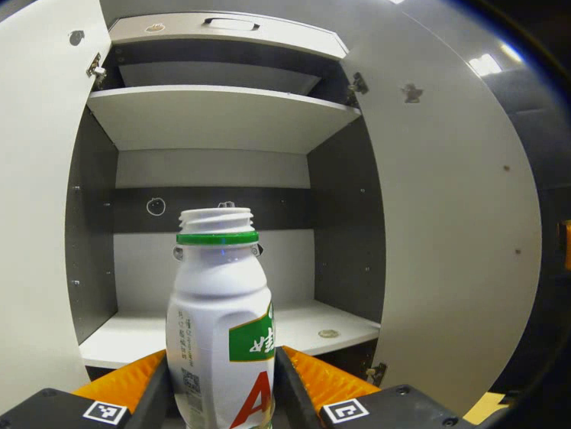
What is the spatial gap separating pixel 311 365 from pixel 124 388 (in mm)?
97

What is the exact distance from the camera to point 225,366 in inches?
3.47

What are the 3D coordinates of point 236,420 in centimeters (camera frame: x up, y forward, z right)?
(-12.8, 8.7, -1.7)

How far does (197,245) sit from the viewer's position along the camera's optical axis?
98 millimetres

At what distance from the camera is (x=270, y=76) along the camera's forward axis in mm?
297

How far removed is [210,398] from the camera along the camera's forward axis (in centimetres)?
8.4

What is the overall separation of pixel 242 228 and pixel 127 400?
10.5cm

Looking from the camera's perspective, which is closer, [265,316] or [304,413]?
[304,413]

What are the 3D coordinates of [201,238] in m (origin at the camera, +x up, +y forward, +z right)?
(-0.011, 0.097, -0.035)

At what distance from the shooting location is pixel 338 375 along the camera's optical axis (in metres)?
0.096

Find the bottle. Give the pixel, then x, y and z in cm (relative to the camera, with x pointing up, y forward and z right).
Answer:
(222,331), at (-5.6, 9.0, -2.4)

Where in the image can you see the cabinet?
[225,121]

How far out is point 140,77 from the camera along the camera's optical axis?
240 millimetres

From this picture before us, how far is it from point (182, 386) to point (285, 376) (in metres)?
0.057

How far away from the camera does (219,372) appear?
0.087 meters

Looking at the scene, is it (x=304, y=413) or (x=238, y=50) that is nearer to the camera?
(x=304, y=413)

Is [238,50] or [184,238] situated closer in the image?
[184,238]

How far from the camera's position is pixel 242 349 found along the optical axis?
9.2 centimetres
